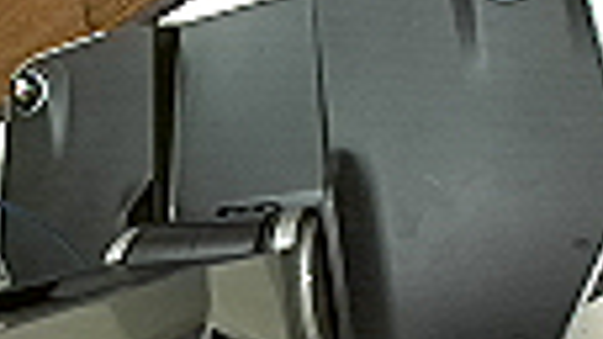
### In this image, is the surface at (547, 188) over 20 centimetres away from the camera? (Y/N)
Y

### Give me the range from the camera to the surface at (431, 108). I need it in centimetres. Just the number.
41.6

### What is the distance between the surface at (547, 188) and the surface at (510, 87), measured point to point? I need it in centimetres. Just the number.
8.7

### I'd like the distance from the camera to the surface at (446, 156). I need it in centimetres. Just the number.
40.7

### I'd like the distance from the camera to the surface at (351, 262). I need it in centimetres. Just the number.
41.0

### What's the z-distance of the surface at (510, 87) from the camera? I need it in centimetres. Just the number.
40.0

### how far away is the surface at (494, 299) from the camera in this shot
I need it in centimetres. Just the number.
38.1

### How far apart are the surface at (446, 156) and the surface at (494, 299) in real space, point to point? I need it in centimetres. Just the number.
11.8

